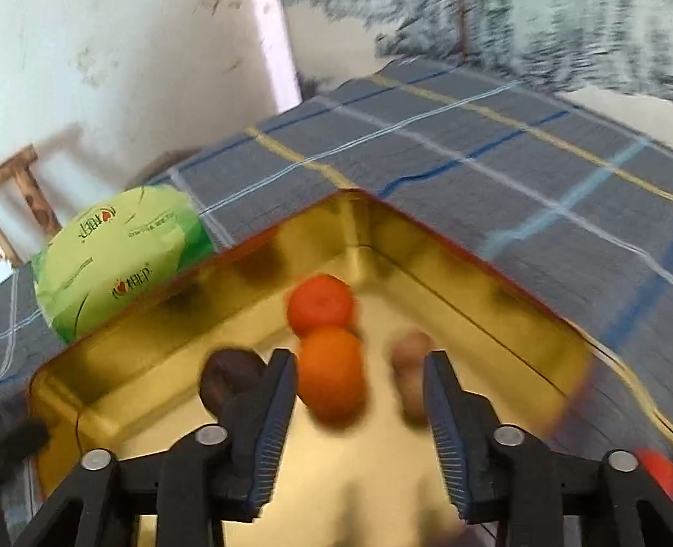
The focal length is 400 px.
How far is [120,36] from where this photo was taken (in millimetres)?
678

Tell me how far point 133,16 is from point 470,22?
72.4 cm

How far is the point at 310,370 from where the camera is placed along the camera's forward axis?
179mm

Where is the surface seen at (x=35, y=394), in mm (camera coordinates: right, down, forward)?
(-165, 68, 162)

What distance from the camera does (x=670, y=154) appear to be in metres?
0.317

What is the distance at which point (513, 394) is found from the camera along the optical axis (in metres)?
0.182

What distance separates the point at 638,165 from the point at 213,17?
95.0 centimetres

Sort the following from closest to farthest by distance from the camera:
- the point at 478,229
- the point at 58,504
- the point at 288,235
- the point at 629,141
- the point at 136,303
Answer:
the point at 58,504 → the point at 136,303 → the point at 288,235 → the point at 478,229 → the point at 629,141

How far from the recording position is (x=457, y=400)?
0.303 feet

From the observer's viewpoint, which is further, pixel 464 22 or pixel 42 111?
pixel 42 111

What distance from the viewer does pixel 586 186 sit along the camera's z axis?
0.961ft

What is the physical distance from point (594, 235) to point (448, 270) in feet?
0.462

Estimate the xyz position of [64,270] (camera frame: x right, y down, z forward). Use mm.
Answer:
(-182, 0, 219)

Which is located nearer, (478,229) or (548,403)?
(548,403)

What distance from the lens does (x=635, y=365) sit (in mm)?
174

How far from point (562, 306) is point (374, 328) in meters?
0.117

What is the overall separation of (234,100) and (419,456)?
101.4 cm

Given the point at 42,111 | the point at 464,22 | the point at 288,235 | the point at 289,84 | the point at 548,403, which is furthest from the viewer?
the point at 289,84

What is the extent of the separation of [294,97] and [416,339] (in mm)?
980

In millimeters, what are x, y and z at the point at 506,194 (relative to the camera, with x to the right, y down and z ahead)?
(140, -64, 300)

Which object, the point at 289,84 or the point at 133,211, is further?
the point at 289,84

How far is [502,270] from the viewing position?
0.787ft

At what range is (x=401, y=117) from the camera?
16.97 inches
